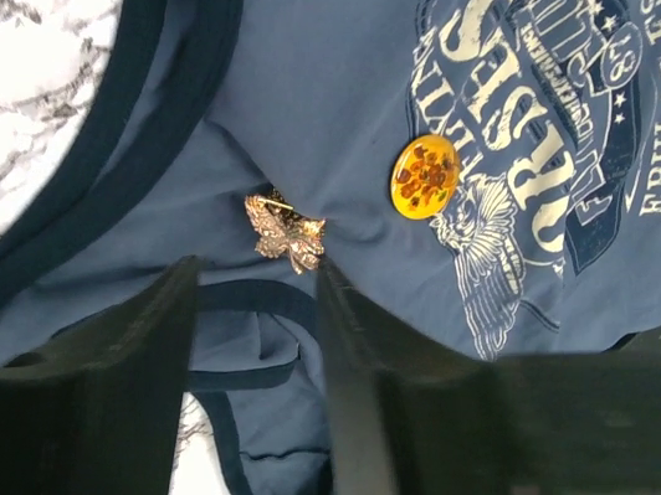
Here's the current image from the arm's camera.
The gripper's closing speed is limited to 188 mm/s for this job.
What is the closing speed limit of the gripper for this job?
188 mm/s

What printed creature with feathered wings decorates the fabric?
An eagle-like bird

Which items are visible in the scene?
Blue printed garment, metallic ornament, yellow oval piece, gripper fingers, marbled surface

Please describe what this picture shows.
Two dark gripper fingers are positioned over a blue garment with cream printed lettering, on which lie a shiny metallic ornament and a yellow oval piece.

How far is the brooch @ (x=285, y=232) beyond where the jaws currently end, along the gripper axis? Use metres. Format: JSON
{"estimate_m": 0.042}

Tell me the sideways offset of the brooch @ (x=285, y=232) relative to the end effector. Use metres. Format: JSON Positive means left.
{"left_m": -0.010}

